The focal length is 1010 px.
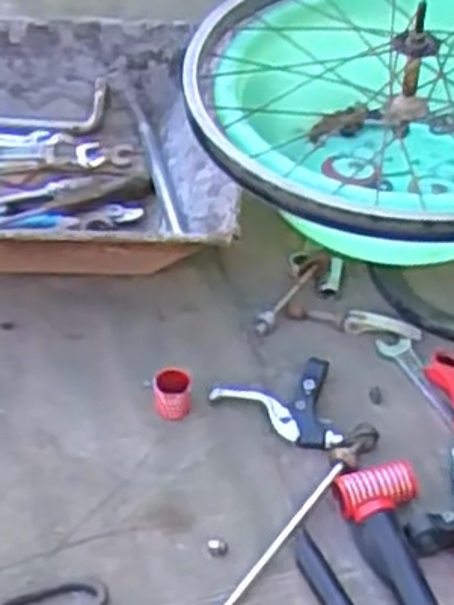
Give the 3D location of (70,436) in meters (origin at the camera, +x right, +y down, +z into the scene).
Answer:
(-0.136, 0.116, 0.861)

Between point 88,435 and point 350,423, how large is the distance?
22.5cm

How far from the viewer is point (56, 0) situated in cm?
122.9

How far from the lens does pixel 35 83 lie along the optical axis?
1063mm

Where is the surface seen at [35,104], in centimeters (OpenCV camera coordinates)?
(-20.6, -21.2, 108.0)

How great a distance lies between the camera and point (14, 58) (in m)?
1.04

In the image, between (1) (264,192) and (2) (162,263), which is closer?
(1) (264,192)

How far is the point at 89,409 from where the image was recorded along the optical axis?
876 millimetres

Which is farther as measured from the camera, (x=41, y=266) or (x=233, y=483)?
(x=41, y=266)

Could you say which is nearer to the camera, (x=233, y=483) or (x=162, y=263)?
(x=233, y=483)

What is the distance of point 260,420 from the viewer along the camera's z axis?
865 millimetres

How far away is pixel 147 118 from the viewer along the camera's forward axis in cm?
106.0

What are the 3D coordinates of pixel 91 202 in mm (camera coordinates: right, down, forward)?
(-133, -97, 984)

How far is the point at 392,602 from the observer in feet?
2.50

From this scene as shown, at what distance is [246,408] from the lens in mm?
872

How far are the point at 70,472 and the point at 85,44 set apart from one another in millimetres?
457

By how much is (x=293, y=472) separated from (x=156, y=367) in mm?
162

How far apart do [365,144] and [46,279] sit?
348 mm

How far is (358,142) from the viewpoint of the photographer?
103.1cm

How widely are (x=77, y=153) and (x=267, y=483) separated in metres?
0.41

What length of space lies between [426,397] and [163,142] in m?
0.38
